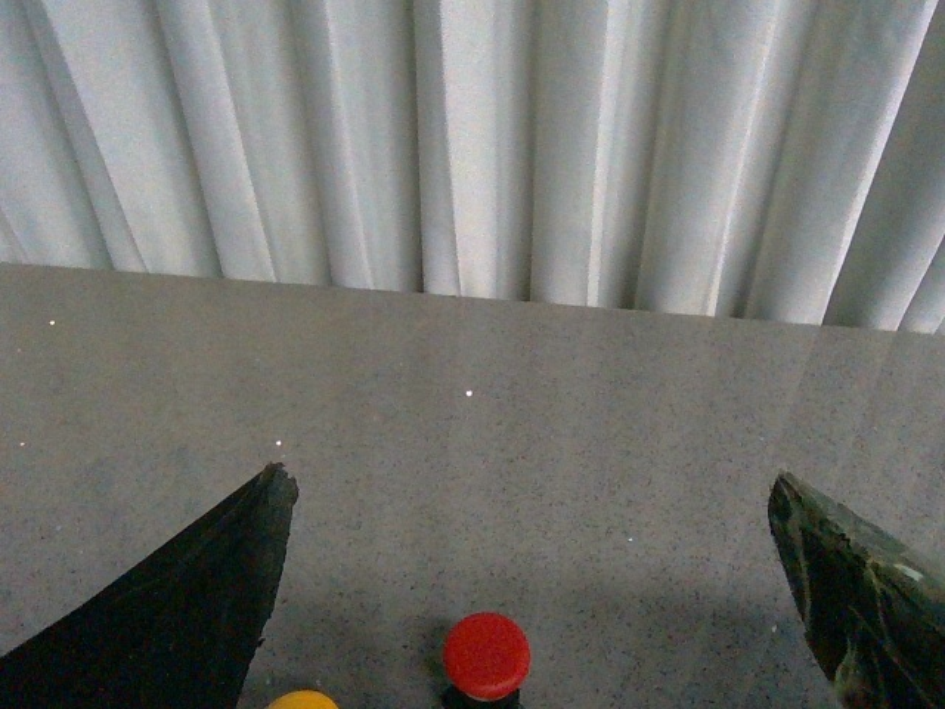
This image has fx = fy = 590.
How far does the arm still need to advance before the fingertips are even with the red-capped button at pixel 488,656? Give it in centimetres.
7.9 centimetres.

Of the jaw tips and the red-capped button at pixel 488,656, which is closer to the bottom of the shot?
The red-capped button at pixel 488,656.

